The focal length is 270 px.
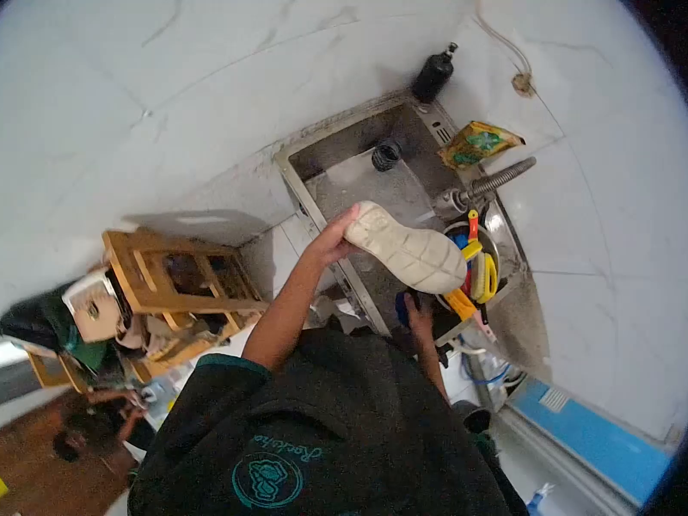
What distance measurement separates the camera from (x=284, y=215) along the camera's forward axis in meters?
1.214

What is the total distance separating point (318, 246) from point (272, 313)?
0.491ft

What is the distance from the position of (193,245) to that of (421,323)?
69.3 centimetres

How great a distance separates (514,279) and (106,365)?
1.191 meters

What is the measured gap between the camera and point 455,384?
136.5 centimetres

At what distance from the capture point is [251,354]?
37.1cm

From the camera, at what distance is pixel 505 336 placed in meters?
0.875

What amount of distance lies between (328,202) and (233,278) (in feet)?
2.115

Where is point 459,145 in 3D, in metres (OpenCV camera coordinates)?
(0.255, -0.243, 0.499)

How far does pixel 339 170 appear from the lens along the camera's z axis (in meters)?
0.767

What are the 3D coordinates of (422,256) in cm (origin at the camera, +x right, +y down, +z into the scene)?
(13.0, -0.3, 42.3)

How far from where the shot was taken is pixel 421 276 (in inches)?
16.35

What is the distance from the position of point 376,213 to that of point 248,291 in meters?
0.927

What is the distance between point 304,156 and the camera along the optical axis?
2.148 ft

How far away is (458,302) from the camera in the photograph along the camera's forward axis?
50.0cm

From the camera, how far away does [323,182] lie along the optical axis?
762 mm

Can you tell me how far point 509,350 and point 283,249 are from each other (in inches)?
45.74

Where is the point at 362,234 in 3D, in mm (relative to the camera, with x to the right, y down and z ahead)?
(34, -42, 473)
